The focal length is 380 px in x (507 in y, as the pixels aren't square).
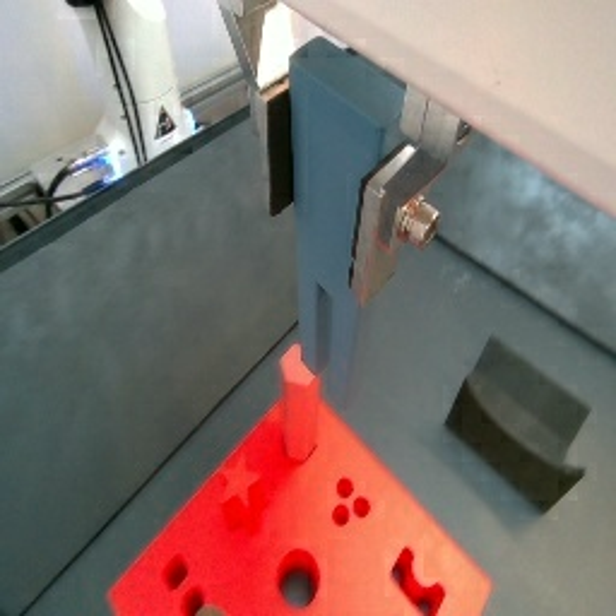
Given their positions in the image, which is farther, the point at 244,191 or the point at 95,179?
the point at 95,179

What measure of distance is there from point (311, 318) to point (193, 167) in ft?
1.003

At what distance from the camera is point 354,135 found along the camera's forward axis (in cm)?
11.7

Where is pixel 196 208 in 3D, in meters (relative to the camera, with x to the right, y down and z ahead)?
(-0.124, -0.091, 0.445)

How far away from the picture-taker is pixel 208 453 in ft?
1.405

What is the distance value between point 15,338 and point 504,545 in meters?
0.500

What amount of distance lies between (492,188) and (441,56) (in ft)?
1.926

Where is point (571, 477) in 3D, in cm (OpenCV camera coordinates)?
(25.6, 11.9, 35.3)

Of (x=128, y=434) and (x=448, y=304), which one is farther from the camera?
(x=448, y=304)

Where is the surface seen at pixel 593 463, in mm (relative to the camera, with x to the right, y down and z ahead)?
(335, 132, 428)

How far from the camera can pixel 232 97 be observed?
86.7 cm

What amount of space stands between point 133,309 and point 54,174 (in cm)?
39.4

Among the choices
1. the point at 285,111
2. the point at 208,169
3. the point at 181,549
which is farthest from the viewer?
the point at 208,169

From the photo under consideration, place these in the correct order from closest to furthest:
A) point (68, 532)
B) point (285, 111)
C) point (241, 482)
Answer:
1. point (285, 111)
2. point (241, 482)
3. point (68, 532)

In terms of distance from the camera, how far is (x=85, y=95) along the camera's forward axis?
76.4 cm

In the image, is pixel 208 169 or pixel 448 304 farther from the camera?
pixel 448 304

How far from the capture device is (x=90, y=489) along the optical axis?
375 mm

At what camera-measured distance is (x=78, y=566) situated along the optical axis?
0.365m

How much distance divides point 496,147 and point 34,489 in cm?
67.8

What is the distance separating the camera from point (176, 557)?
1.075 feet

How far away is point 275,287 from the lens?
50.1 centimetres

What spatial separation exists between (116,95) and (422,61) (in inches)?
22.83

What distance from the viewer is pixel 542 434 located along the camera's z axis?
0.438 m
